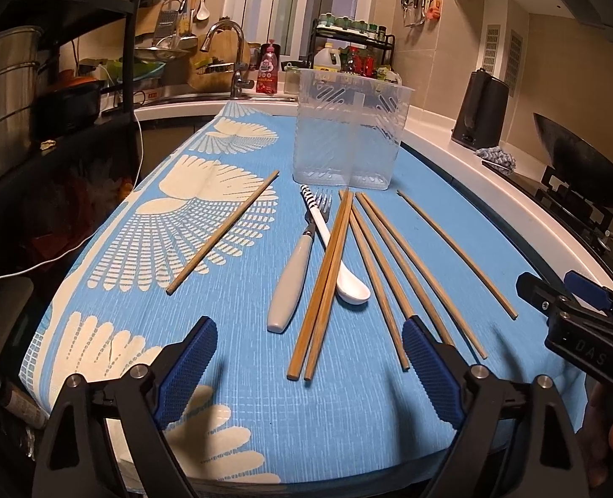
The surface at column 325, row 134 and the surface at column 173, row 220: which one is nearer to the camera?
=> The surface at column 173, row 220
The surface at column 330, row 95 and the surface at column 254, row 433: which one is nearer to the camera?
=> The surface at column 254, row 433
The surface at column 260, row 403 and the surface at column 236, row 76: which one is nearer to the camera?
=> The surface at column 260, row 403
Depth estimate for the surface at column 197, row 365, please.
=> 91 millimetres
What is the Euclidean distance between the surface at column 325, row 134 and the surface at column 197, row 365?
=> 295 millimetres
